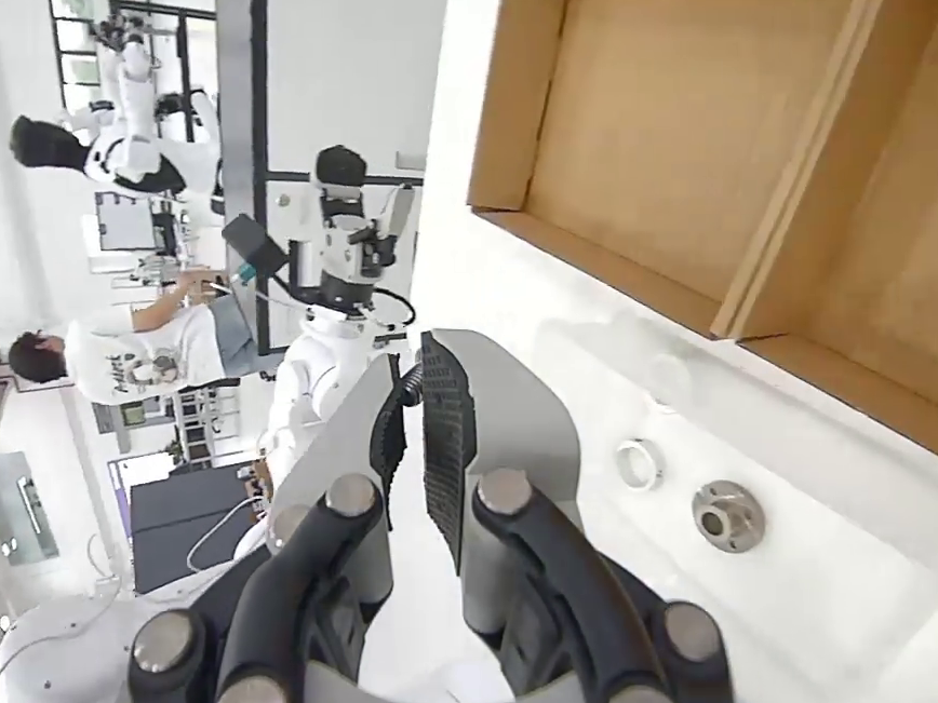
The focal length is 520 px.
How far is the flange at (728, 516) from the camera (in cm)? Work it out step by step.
Actual span ≈ 5.0 cm
Edges: (706, 539), (752, 493)
Apparent span = sqrt((752 - 706)^2 + (539 - 493)^2) = 65 px
Distance from the camera = focal length * actual span / apparent span = 520 * 5.0 / 65 = 40.0 cm
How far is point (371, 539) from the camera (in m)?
0.084
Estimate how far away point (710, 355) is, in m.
0.408
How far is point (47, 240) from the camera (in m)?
5.110
